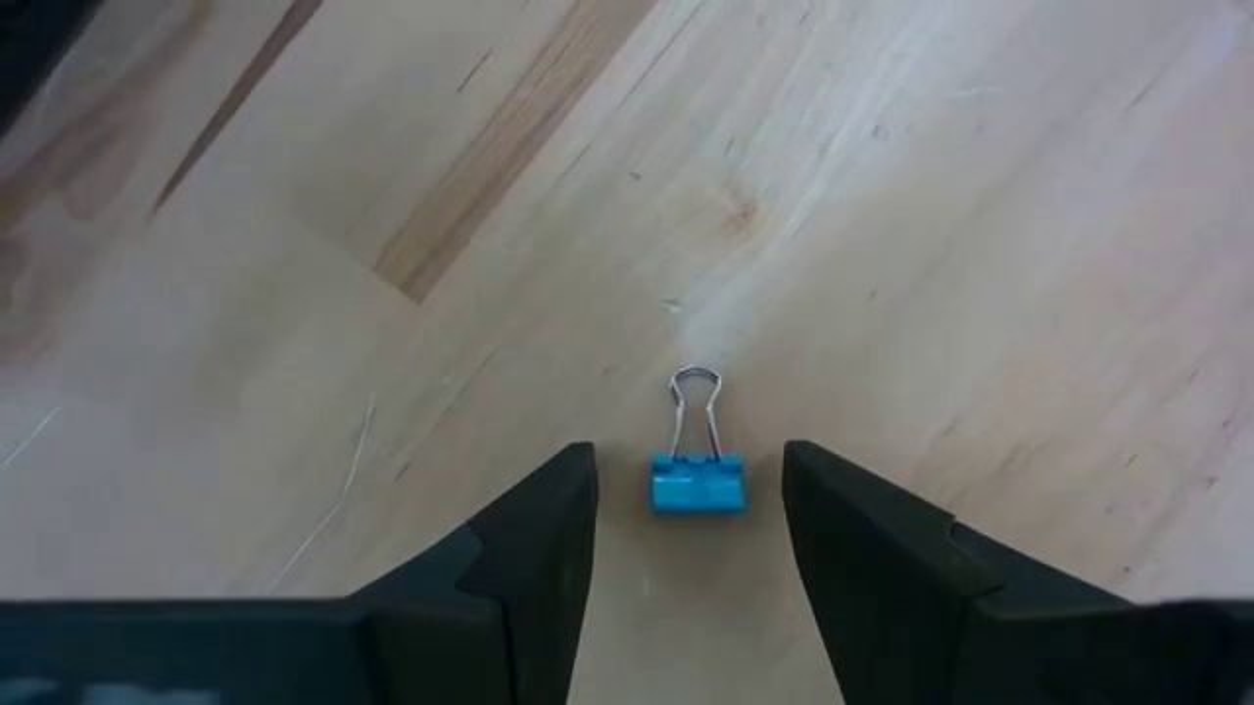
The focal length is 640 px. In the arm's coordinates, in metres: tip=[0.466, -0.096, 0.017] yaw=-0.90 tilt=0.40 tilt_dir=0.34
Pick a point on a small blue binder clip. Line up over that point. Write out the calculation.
Small blue binder clip: pixel (694, 482)
Going straight down, the gripper lands at: (687, 467)
Error right in the image ≈ 0.002 m
Error up in the image ≈ -0.003 m
Image right, in the arm's axes = (cos(yaw), sin(yaw)) = (cos(-0.90), sin(-0.90)) = (0.622, -0.783)
Image up, in the arm's axes = (-sin(yaw), cos(yaw)) = (0.783, 0.622)
Move = error right × image right + error up × image up = 0.002 × (0.622, -0.783) + (-0.003) × (0.783, 0.622) = (-0.001, -0.003) m
New position = tip + move = (0.466, -0.096) + (-0.001, -0.003) = (0.465, -0.099) m
Length of the move = √((-0.001)² + (-0.003)²) = 0.003 m
Lined up before moving (within 0.02 m)? 0.003 < 0.02, so yes
